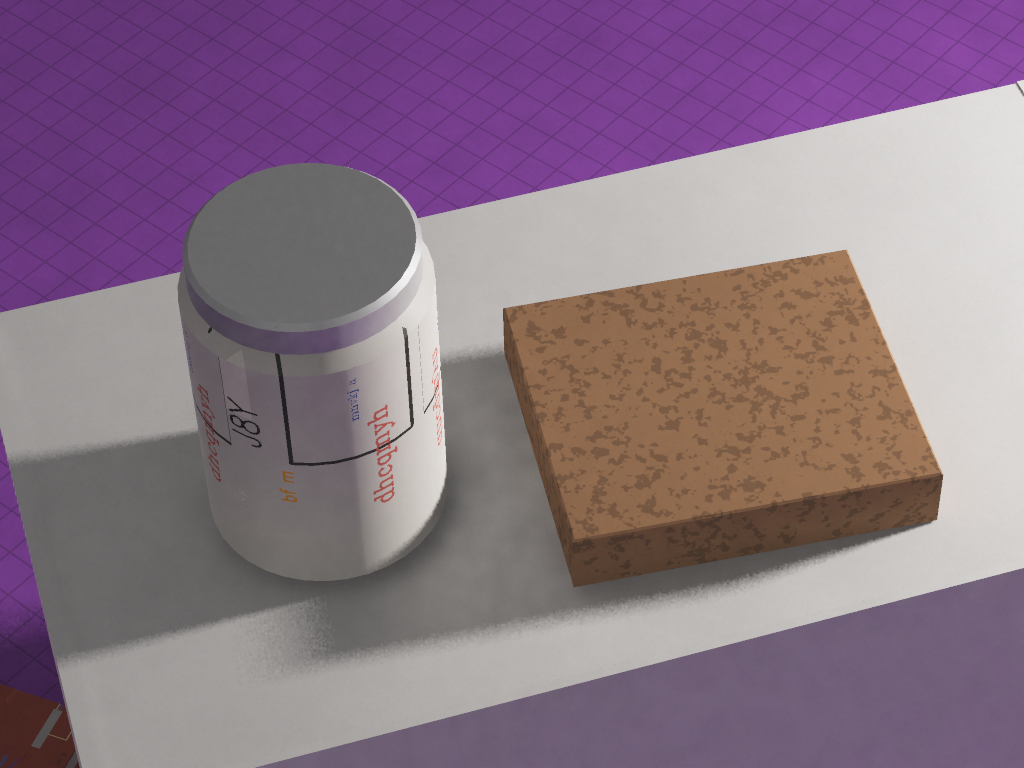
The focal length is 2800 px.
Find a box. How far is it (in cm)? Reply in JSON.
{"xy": [717, 417], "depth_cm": 104.3}
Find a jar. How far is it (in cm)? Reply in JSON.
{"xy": [315, 370], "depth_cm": 94.1}
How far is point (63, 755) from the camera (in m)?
1.55
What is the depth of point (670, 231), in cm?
115.0
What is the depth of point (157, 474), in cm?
106.6
